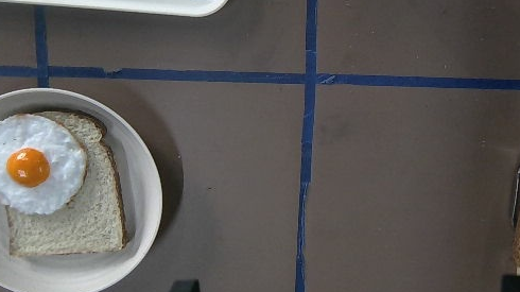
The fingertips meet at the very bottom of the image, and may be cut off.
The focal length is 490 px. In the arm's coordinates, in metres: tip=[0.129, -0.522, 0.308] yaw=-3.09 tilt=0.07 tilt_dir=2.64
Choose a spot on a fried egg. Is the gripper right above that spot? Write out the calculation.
Fried egg: pixel (31, 161)
Going straight down, the gripper lands at: (305, 128)
Error right in the picture ~ -0.240 m
Error up in the picture ~ -0.019 m
Picture right, in the arm's axes = (cos(yaw), sin(yaw)) = (cos(-3.09), sin(-3.09)) = (-0.999, -0.052)
Picture up, in the arm's axes = (-sin(yaw), cos(yaw)) = (0.052, -0.999)
Move = error right * picture right + error up * picture up = -0.240 * (-0.999, -0.052) + (-0.019) * (0.052, -0.999) = (0.239, 0.031) m
New position = tip + move = (0.129, -0.522) + (0.239, 0.031) = (0.368, -0.491) m
Distance to move = sqrt(0.239**2 + 0.031**2) = 0.241 m
Lined up (within 0.02 m)? 0.241 >= 0.02, so no
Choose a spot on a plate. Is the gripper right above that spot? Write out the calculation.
Plate: pixel (69, 276)
Going straight down, the gripper lands at: (305, 128)
Error right in the picture ~ -0.228 m
Error up in the picture ~ -0.137 m
Picture right, in the arm's axes = (cos(yaw), sin(yaw)) = (cos(-3.09), sin(-3.09)) = (-0.999, -0.052)
Picture up, in the arm's axes = (-sin(yaw), cos(yaw)) = (0.052, -0.999)
Move = error right * picture right + error up * picture up = -0.228 * (-0.999, -0.052) + (-0.137) * (0.052, -0.999) = (0.221, 0.149) m
New position = tip + move = (0.129, -0.522) + (0.221, 0.149) = (0.350, -0.373) m
Distance to move = sqrt(0.221**2 + 0.149**2) = 0.267 m
Lined up (within 0.02 m)? 0.267 >= 0.02, so no
